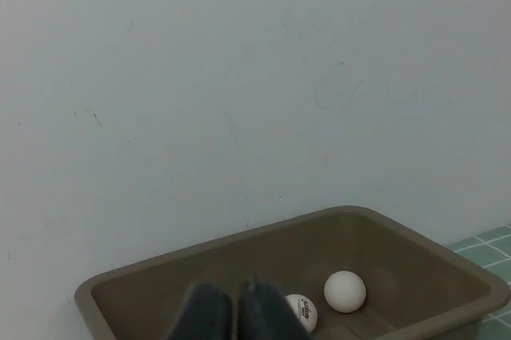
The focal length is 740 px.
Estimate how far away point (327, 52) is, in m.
0.72
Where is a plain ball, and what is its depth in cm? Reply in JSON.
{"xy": [344, 285], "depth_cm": 71.7}
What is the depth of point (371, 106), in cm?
76.0
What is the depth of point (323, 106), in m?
0.74
